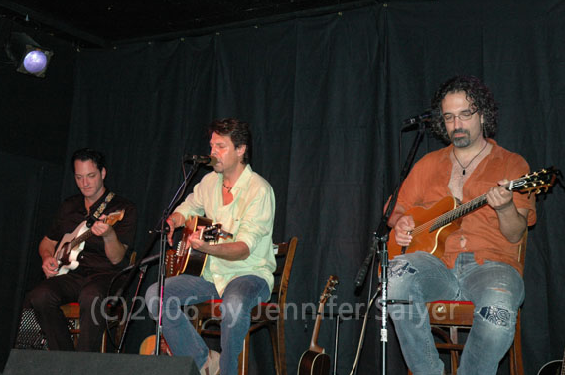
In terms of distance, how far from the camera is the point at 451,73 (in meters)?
4.57

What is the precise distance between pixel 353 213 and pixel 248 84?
64.9 inches

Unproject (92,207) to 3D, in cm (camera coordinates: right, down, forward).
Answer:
(-163, 17, 506)

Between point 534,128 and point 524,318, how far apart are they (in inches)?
53.1

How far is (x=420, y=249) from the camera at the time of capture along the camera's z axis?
3.54m

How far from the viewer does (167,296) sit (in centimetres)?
373

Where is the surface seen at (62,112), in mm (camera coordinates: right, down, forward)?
(-2352, -800, 6274)

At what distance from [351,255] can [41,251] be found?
2650mm

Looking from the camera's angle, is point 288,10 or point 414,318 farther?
point 288,10

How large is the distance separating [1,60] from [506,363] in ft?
16.7

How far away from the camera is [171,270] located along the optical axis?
13.9 feet

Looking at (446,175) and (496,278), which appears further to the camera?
(446,175)

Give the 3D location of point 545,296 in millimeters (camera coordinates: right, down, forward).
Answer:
(1790, 740, 3995)

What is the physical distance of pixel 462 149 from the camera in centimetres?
365

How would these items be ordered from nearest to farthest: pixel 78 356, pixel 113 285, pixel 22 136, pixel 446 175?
pixel 78 356 → pixel 446 175 → pixel 113 285 → pixel 22 136

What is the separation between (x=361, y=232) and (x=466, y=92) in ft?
5.05

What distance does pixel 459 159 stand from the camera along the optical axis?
12.1 ft

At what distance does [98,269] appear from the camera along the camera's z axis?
478 centimetres

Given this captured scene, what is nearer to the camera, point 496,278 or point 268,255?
point 496,278

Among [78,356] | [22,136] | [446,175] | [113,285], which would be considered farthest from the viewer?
[22,136]

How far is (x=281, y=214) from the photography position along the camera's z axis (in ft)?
16.8

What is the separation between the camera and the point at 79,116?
634 centimetres

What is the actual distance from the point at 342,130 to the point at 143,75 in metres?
2.35
